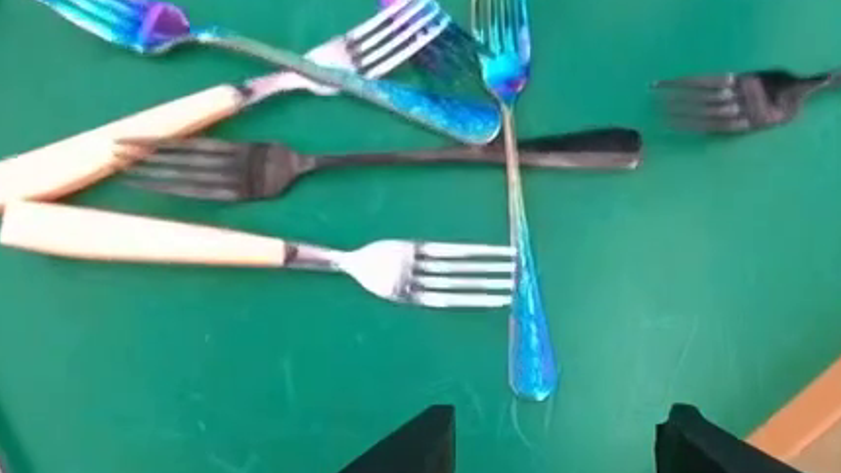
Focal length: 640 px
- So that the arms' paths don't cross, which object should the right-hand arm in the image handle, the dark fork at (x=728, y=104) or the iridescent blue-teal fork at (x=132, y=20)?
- the dark fork
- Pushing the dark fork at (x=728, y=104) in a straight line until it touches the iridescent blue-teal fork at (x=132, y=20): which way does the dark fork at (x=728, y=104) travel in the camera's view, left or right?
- left
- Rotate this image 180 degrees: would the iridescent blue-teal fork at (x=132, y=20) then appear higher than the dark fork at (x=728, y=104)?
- no
